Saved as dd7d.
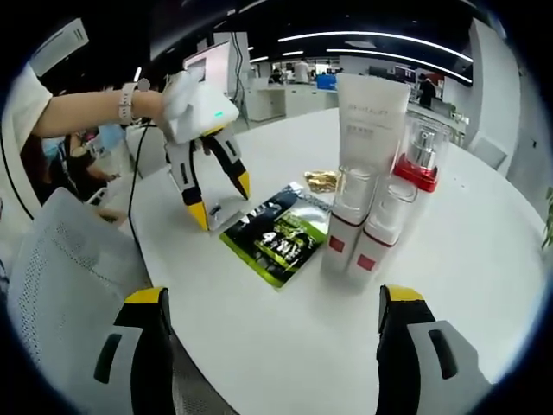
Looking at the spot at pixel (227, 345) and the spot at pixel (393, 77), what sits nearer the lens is the spot at pixel (227, 345).
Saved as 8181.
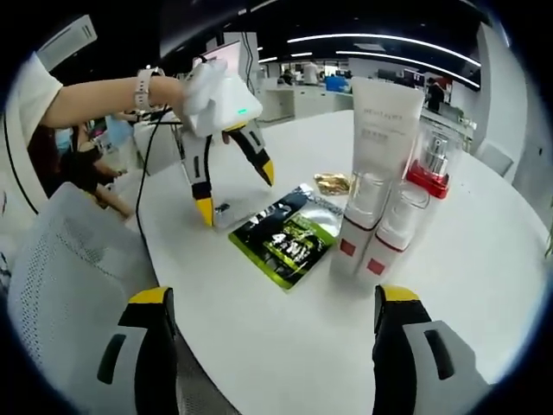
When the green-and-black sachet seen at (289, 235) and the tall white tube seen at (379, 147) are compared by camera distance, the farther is the green-and-black sachet.
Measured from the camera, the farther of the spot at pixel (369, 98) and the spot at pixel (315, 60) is the spot at pixel (315, 60).
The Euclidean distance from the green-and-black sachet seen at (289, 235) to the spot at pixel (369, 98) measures 18.2 centimetres.
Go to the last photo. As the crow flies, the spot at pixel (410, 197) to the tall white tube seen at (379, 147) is 5.0 centimetres.
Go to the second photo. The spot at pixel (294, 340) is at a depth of 13.6 centimetres.
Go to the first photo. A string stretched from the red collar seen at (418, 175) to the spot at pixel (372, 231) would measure 5.5 centimetres.
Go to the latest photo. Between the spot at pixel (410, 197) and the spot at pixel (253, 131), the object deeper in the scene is the spot at pixel (253, 131).
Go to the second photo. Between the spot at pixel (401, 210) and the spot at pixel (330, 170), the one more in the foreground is the spot at pixel (401, 210).
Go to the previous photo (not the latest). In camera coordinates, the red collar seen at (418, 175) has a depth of 9.9 centimetres.
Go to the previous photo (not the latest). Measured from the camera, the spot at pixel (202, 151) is 51.6 centimetres away.
